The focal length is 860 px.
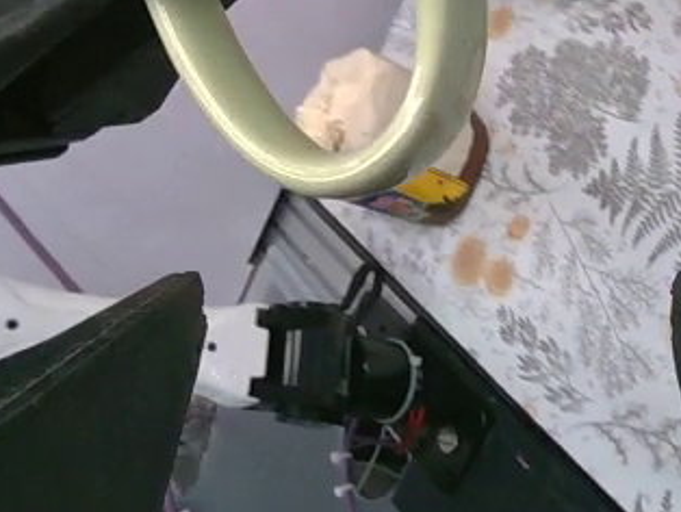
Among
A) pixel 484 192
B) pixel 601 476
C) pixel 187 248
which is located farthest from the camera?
pixel 187 248

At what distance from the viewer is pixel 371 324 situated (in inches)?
29.22

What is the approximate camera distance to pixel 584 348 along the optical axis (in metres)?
0.550

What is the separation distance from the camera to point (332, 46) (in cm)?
86.7

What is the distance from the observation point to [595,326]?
1.792 ft

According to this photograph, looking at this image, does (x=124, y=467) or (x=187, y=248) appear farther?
(x=187, y=248)

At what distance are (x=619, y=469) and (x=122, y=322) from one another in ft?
1.485

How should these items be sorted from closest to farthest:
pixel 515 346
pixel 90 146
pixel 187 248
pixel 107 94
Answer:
pixel 107 94, pixel 515 346, pixel 90 146, pixel 187 248

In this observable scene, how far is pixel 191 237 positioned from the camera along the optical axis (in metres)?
0.908

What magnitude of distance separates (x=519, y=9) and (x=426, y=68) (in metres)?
0.617

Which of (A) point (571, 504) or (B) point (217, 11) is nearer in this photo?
(B) point (217, 11)

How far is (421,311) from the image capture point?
0.700 meters

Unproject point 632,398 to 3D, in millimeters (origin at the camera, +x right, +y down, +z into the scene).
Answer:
(178, 87, 511)

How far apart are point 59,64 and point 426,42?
0.085 metres

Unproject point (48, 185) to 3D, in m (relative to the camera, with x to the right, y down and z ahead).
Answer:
(-0.267, -0.067, 0.818)

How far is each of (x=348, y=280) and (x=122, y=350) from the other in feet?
2.237

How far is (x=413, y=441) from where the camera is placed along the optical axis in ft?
2.161

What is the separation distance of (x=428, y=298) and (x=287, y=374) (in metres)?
0.157

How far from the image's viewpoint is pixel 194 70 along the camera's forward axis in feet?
0.389

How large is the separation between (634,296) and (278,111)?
45.1 centimetres

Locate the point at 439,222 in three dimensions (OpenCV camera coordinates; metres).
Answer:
(0.082, -0.028, 0.703)

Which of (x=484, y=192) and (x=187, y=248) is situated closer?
(x=484, y=192)

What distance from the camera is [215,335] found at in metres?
0.580
